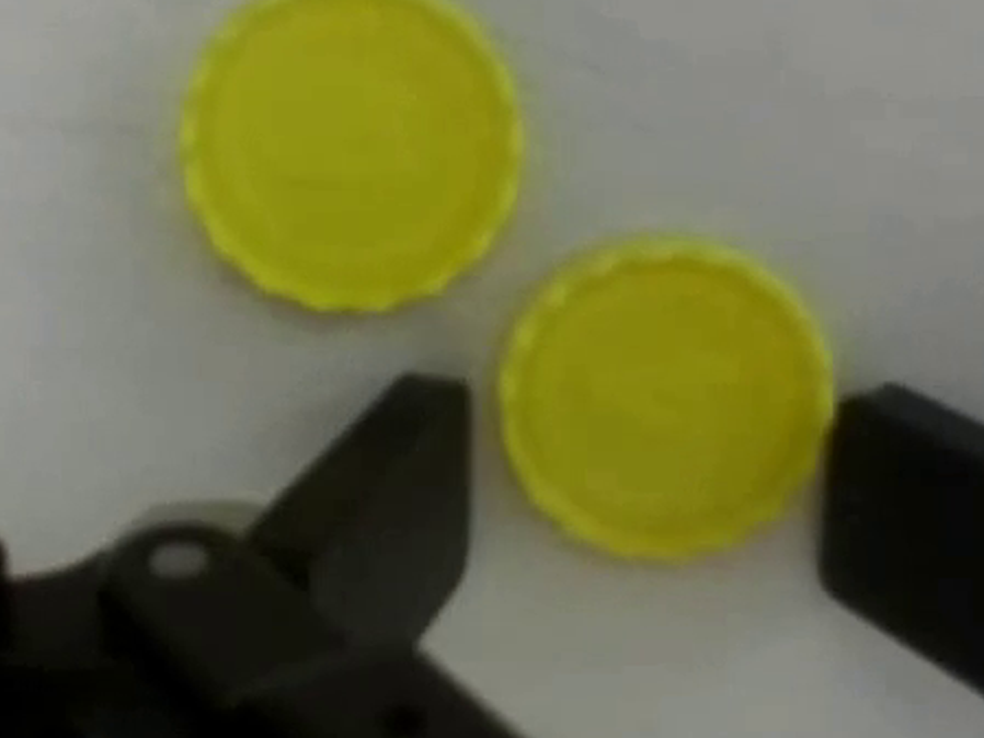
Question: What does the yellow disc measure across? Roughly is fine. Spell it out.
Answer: thirty-two millimetres

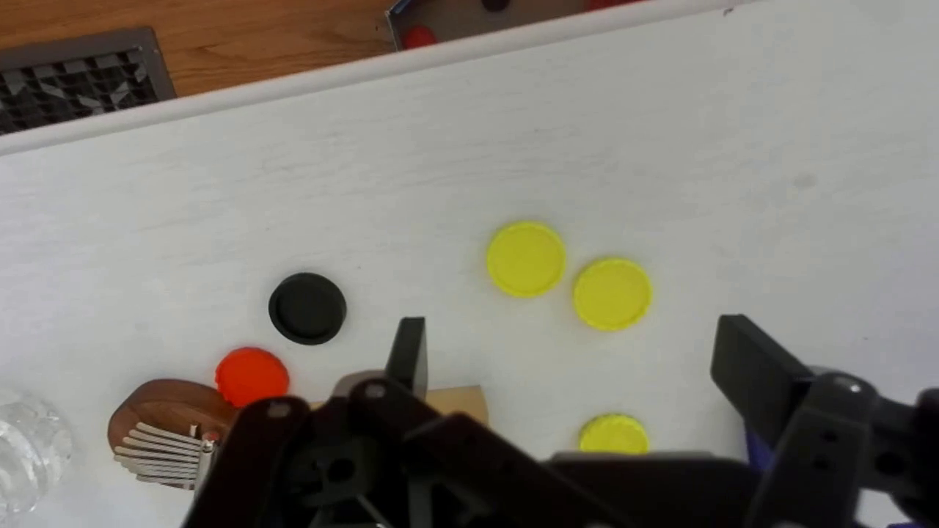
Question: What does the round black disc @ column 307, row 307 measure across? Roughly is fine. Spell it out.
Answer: thirty-one millimetres

